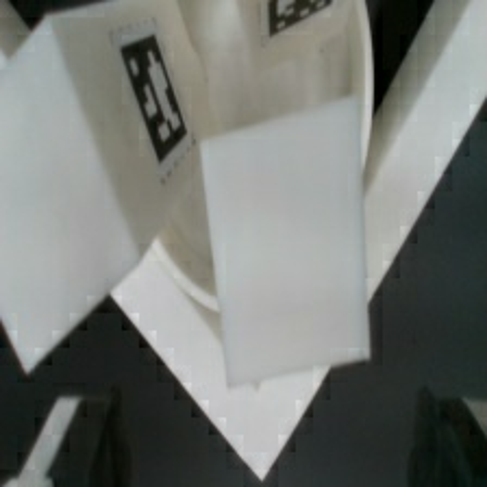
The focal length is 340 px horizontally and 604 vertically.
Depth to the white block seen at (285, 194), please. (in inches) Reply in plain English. Measured from the camera, the white block seen at (285, 194) is 3.1 in away.
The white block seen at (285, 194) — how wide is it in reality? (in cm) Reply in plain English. The white block seen at (285, 194) is roughly 3.4 cm across.
